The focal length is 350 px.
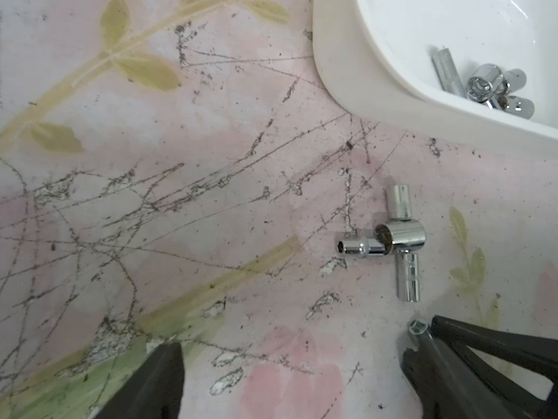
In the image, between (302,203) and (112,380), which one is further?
(302,203)

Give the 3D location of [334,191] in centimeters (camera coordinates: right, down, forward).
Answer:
(3.2, -1.1, 20.0)

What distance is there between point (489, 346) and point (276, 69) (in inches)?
7.02

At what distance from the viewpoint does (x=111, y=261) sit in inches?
6.15

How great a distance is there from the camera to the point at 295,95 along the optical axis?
19.6cm

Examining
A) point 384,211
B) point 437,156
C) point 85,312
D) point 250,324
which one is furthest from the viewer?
point 437,156

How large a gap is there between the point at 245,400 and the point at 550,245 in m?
0.25

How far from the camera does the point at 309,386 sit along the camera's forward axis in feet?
0.60

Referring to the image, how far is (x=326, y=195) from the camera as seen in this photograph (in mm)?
198

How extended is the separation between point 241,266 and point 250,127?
0.07 m

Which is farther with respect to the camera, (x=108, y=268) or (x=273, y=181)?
(x=273, y=181)

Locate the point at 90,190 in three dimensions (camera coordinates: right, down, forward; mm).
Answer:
(-80, -9, 155)

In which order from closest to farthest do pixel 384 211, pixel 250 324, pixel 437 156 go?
pixel 250 324, pixel 384 211, pixel 437 156

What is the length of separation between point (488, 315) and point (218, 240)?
186 millimetres

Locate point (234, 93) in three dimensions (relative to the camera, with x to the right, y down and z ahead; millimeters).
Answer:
(-23, -59, 183)

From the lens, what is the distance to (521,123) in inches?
6.59

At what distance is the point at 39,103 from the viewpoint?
15.1 cm

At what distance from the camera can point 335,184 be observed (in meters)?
0.20

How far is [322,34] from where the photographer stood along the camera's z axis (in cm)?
18.0

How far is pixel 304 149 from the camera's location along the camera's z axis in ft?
0.64

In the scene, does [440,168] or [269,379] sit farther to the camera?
[440,168]

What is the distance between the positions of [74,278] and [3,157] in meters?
0.05

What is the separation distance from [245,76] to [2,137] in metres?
0.11
